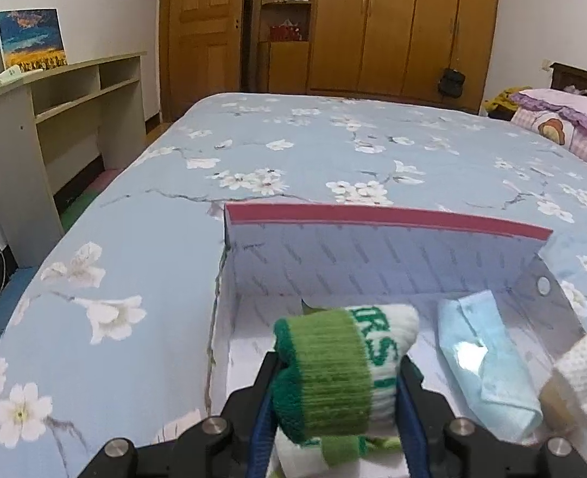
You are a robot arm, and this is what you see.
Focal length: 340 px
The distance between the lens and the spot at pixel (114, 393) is 193 millimeters.
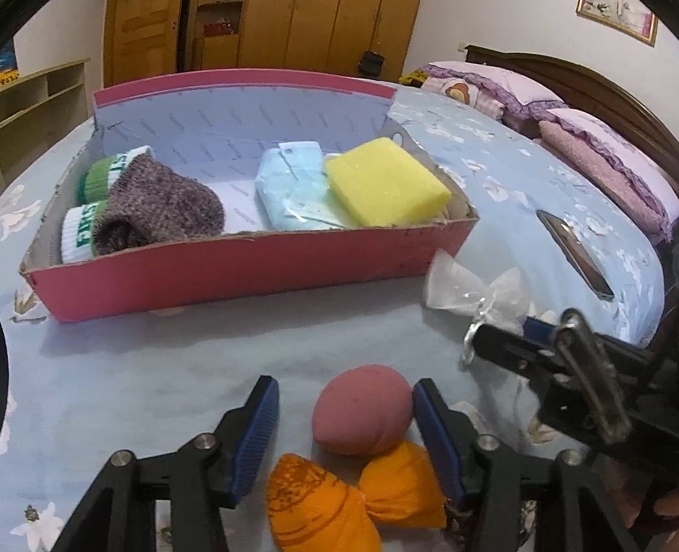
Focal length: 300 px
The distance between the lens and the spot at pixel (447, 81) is 1230 millimeters.
